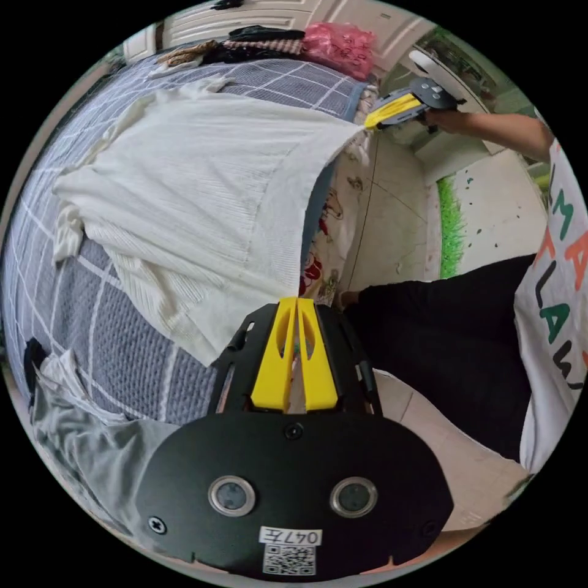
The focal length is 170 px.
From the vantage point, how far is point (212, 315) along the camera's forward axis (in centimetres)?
20.3

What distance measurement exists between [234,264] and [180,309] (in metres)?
0.094

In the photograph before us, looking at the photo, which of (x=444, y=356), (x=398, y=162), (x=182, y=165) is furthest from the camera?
(x=398, y=162)

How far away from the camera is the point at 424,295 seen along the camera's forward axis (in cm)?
36.0

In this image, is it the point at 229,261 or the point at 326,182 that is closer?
the point at 229,261

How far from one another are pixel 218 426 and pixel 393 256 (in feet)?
3.630

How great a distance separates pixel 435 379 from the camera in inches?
9.72

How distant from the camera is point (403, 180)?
3.317ft

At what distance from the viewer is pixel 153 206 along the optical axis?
0.177 metres

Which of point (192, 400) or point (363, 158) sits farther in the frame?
point (363, 158)

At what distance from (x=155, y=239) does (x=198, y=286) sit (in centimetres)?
9.5

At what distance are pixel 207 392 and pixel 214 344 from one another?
0.074 m

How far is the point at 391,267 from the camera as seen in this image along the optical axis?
91.4 cm

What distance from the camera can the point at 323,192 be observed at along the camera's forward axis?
0.833ft

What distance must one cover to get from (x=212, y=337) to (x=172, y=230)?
155 mm

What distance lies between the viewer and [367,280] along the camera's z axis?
2.842ft

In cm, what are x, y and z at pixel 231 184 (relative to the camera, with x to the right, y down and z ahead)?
(-9.2, -16.2, 20.4)

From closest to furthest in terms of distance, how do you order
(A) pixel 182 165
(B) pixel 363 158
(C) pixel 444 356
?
1. (A) pixel 182 165
2. (C) pixel 444 356
3. (B) pixel 363 158

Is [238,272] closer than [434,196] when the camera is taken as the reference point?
Yes

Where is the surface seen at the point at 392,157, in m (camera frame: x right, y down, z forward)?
(0.809, -1.179, 1.011)

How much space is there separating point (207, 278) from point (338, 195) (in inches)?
10.09

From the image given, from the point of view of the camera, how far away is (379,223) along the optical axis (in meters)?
0.901

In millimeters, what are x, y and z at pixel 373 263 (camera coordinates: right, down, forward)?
(421, -193, 877)
